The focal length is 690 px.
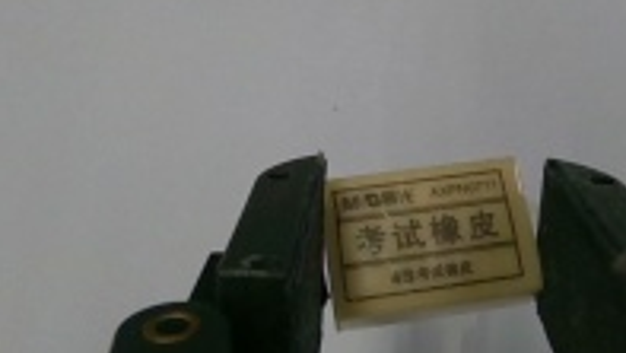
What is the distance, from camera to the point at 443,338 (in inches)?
6.67

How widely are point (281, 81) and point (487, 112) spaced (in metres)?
0.058

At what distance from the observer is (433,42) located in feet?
0.649

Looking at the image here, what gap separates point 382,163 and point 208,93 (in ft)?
0.171

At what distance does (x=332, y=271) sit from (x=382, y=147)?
3.95 inches

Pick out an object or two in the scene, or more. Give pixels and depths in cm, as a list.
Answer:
- cream eraser [430,243]: 8.9 cm

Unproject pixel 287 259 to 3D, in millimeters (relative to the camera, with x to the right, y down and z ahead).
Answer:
(-2, 9, 72)

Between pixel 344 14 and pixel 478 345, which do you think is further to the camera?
pixel 344 14

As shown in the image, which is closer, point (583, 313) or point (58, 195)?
point (583, 313)

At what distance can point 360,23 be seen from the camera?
200 millimetres

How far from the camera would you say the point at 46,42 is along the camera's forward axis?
20.0 cm

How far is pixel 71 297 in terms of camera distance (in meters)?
0.175

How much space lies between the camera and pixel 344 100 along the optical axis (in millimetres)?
192

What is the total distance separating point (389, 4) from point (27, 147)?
0.108 metres

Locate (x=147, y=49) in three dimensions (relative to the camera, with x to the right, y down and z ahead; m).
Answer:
(-0.046, -0.036, 0.198)

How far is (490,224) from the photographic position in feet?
0.291

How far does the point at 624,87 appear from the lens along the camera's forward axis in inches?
7.54

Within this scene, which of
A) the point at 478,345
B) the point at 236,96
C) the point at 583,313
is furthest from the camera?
the point at 236,96
